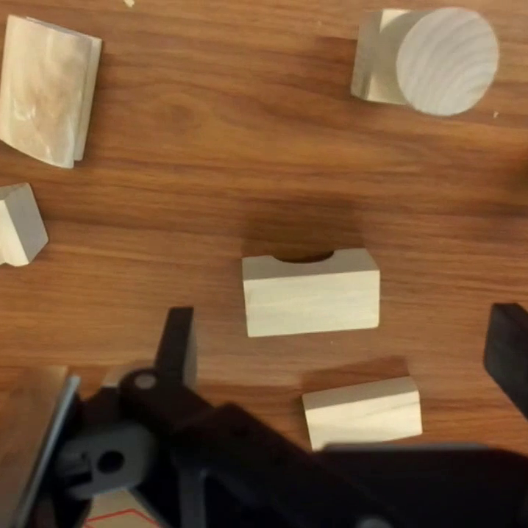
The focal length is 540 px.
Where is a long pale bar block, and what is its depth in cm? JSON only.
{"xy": [363, 412], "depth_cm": 28.8}
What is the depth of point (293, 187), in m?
0.257
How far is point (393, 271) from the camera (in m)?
0.275
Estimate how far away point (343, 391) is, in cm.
29.8
